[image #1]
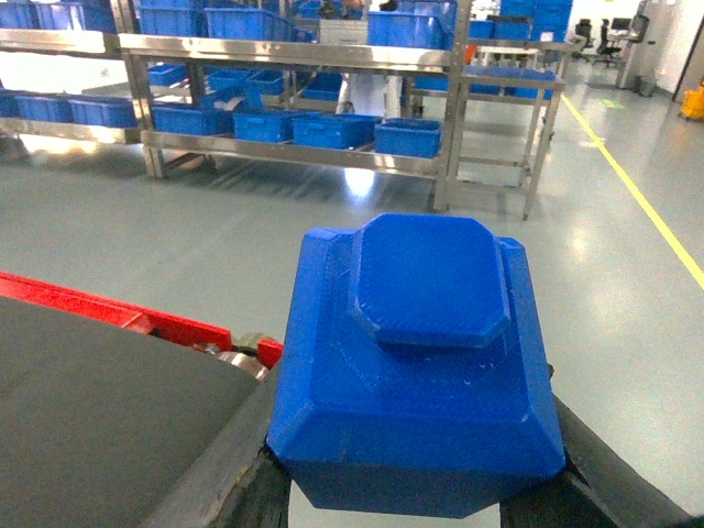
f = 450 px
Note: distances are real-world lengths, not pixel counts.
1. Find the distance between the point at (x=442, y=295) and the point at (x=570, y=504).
about 34 millimeters
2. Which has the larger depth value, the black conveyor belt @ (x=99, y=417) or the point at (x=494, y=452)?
the black conveyor belt @ (x=99, y=417)
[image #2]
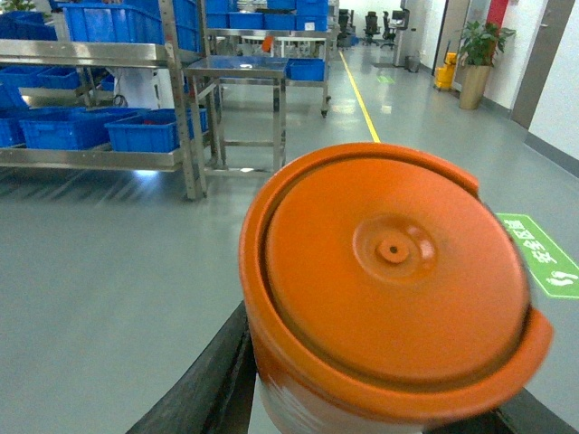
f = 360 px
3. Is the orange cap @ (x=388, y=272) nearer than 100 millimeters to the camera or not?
yep
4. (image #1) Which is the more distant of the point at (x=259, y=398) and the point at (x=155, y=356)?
the point at (x=155, y=356)
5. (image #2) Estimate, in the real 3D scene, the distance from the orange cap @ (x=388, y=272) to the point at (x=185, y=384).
about 43 millimeters
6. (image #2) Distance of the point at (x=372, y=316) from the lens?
about 63 millimeters
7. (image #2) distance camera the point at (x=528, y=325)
about 64 millimeters
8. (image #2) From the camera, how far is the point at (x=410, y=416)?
about 61 millimeters
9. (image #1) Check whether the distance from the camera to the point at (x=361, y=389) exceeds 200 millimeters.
nope
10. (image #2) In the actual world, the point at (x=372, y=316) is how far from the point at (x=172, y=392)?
about 39 millimeters
